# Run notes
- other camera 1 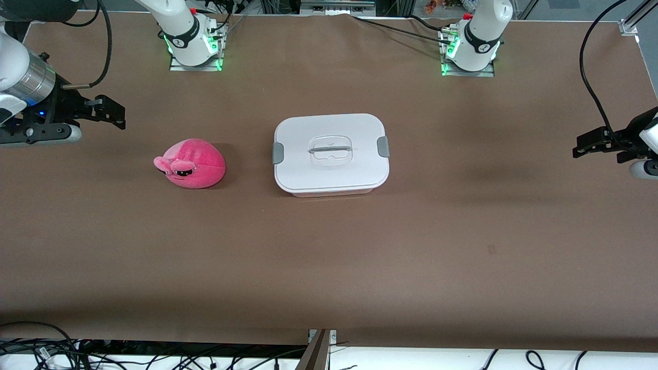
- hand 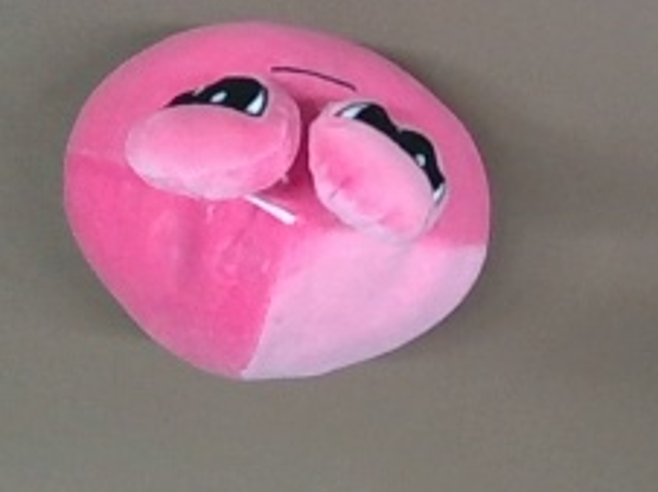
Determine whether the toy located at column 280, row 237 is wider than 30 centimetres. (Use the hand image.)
No.
